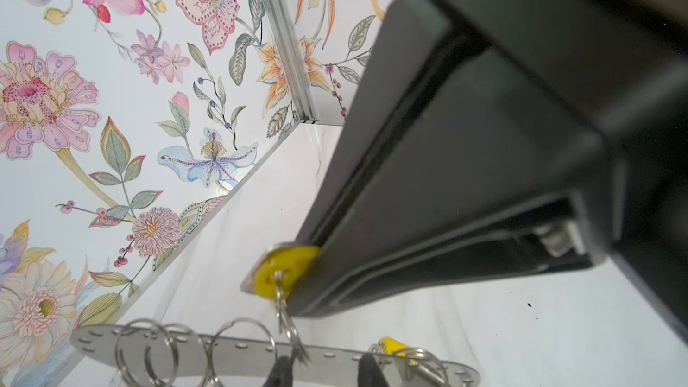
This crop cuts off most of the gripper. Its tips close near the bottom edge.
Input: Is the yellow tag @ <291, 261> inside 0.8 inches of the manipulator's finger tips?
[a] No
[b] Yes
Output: a
